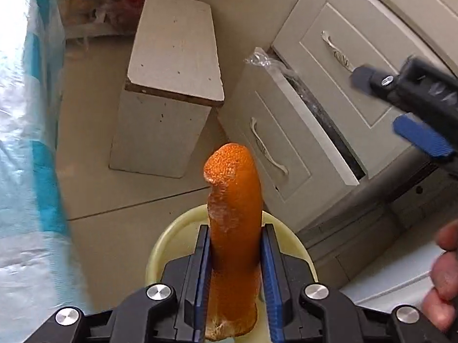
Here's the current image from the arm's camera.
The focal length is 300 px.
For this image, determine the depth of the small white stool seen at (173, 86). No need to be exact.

18 inches.

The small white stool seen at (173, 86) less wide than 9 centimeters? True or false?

False.

